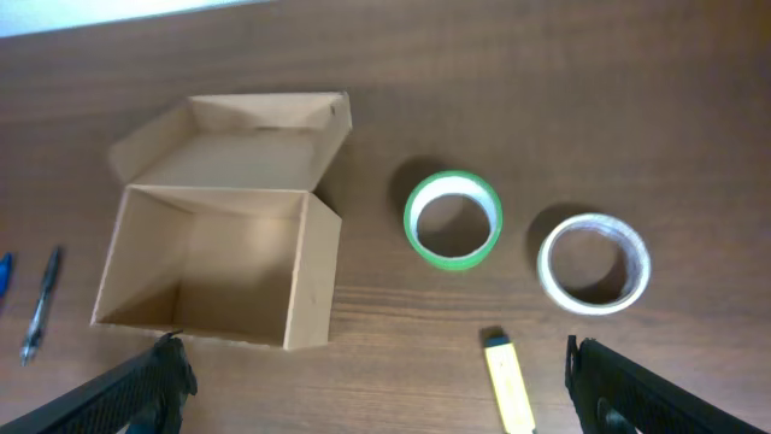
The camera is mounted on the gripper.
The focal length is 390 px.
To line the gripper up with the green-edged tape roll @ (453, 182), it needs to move seven centimetres right.
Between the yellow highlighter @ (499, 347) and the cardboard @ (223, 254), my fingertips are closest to the yellow highlighter.
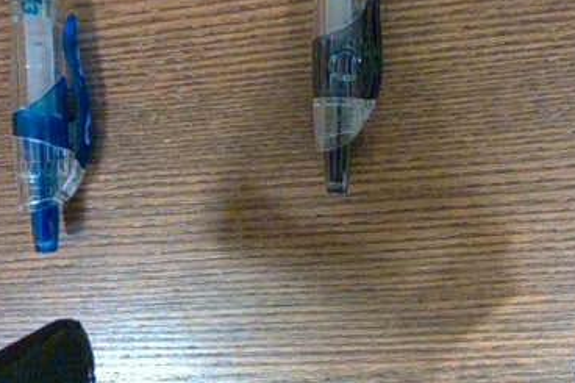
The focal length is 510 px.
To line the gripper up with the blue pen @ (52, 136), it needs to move seven centimetres left.
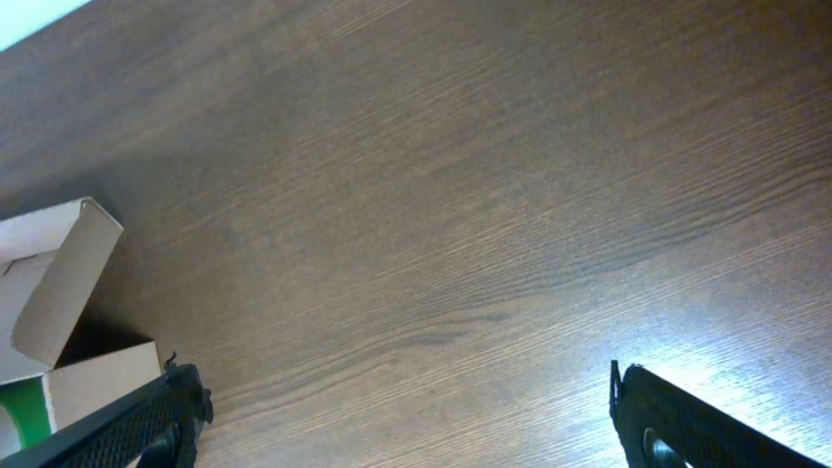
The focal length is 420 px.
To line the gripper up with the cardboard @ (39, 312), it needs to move twenty-six centimetres left.
